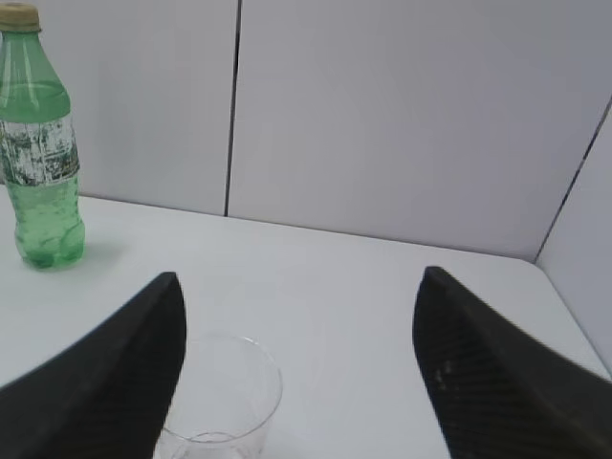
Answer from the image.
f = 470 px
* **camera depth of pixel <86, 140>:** 52.2 cm
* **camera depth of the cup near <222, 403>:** 34.4 cm
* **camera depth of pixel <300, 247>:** 52.3 cm
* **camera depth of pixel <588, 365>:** 43.0 cm
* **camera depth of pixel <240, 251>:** 50.2 cm
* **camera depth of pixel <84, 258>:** 46.0 cm
